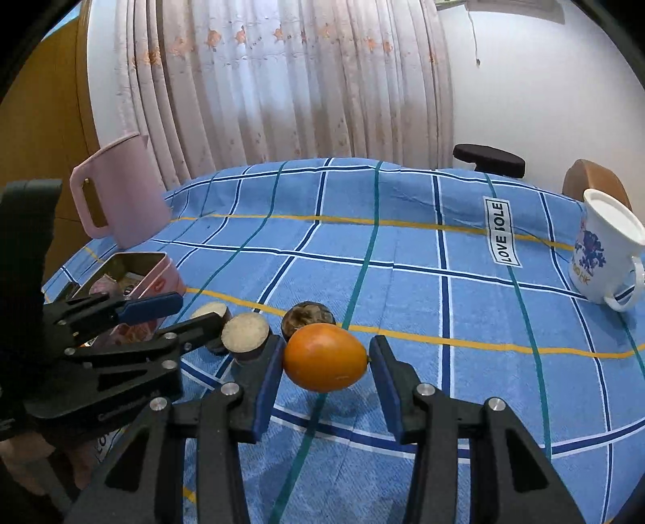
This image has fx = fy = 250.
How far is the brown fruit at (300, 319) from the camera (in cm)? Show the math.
Physical span: about 3.6 cm
Opposite edges: (281, 327), (329, 309)
Span in the image = sqrt((329 - 281)^2 + (327 - 309)^2) = 51 px
Distance = focal length * physical span / span in the image = 250 * 3.6 / 51 = 17.6 cm
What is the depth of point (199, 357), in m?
0.17
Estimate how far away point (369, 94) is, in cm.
120.7
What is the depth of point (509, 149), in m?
1.54
